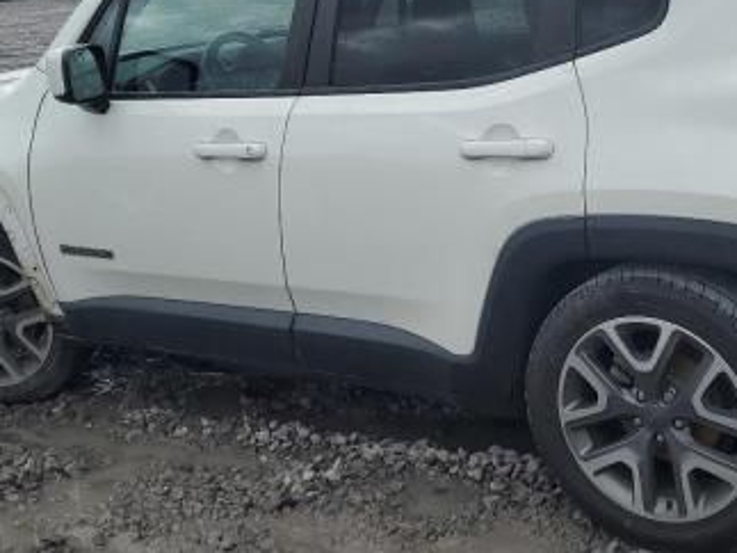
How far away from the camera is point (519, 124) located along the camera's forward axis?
3.10 m

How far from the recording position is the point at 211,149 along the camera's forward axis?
12.2ft

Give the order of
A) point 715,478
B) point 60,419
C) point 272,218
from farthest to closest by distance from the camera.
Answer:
point 60,419 > point 272,218 > point 715,478

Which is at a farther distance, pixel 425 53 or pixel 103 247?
pixel 103 247

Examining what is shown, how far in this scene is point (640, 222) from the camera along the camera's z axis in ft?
9.59

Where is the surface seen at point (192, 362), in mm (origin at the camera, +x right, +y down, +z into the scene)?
(-729, 354, 4977)

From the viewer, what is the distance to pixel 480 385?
3397 millimetres

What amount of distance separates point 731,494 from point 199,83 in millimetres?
2149

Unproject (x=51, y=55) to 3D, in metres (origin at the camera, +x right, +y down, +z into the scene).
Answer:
(-1.11, -0.78, 4.12)

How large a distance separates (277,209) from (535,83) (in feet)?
3.17

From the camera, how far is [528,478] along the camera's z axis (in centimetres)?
368

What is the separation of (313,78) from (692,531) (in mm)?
1745

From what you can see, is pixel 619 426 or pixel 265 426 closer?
pixel 619 426

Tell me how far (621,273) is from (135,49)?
6.50ft

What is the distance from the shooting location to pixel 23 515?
3.87 m

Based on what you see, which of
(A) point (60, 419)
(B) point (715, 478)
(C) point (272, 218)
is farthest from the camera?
(A) point (60, 419)

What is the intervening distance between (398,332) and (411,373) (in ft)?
0.43

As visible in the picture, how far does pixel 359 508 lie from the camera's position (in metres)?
3.65

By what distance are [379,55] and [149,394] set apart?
74.3 inches

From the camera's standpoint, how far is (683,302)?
2.91m

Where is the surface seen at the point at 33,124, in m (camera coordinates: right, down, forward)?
(-1.21, -0.55, 4.29)

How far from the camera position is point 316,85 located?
3582mm

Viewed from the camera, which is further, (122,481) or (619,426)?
(122,481)
